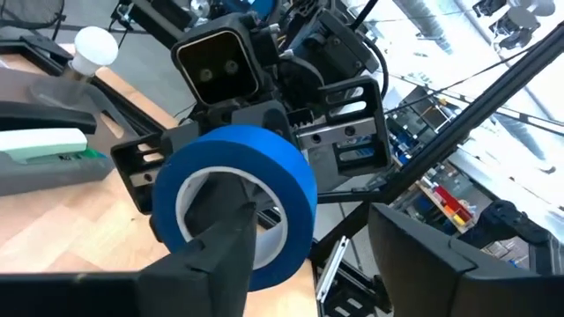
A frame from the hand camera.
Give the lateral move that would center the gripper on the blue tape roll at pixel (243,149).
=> left by 23 millimeters
